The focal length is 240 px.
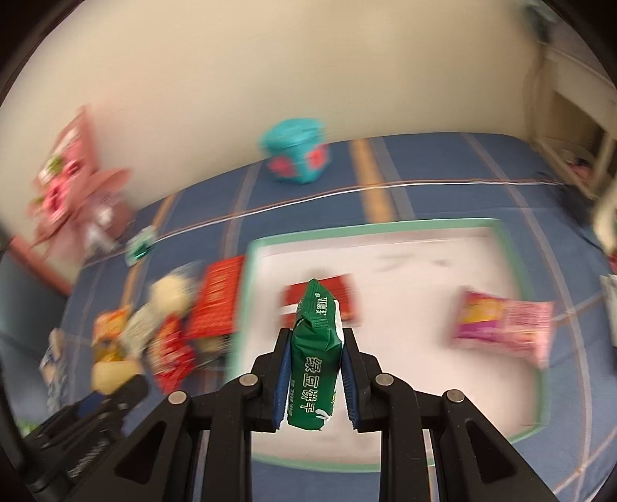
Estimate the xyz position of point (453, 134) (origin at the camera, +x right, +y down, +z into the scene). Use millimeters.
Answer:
(282, -275, 355)

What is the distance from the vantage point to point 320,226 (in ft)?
0.962

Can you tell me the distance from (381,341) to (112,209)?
54.6cm

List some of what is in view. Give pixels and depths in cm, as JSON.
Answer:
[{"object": "green snack pack", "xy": [314, 366], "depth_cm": 10.0}, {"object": "pink pack", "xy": [505, 324], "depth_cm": 14.5}]

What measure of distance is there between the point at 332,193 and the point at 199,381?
0.297m

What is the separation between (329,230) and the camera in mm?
257

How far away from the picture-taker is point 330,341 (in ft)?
0.328

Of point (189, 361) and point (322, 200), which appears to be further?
point (322, 200)

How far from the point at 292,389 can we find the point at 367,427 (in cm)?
4.6

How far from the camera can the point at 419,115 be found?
0.363 m

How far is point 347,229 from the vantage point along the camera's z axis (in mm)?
253

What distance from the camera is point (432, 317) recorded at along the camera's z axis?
204 millimetres

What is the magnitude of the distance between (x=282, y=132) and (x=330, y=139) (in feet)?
0.522

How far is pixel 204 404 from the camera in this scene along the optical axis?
0.067 m

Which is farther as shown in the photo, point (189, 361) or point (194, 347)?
point (194, 347)

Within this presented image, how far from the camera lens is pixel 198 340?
0.232 meters

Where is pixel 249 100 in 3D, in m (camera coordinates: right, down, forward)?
(-0.121, -0.329, 0.360)

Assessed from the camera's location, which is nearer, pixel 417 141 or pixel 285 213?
pixel 285 213
